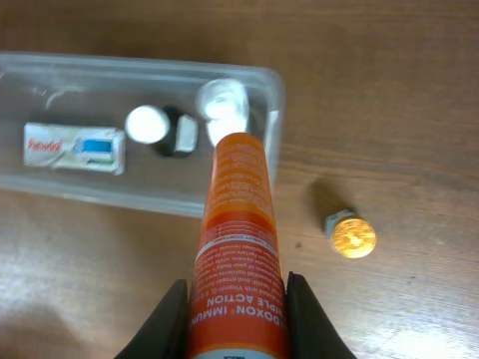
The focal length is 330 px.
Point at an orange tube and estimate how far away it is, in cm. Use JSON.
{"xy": [238, 293], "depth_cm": 7.5}
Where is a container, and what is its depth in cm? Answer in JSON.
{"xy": [69, 90], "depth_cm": 41.7}
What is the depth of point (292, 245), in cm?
37.3
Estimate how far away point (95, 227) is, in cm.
41.8
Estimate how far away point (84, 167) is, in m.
0.38
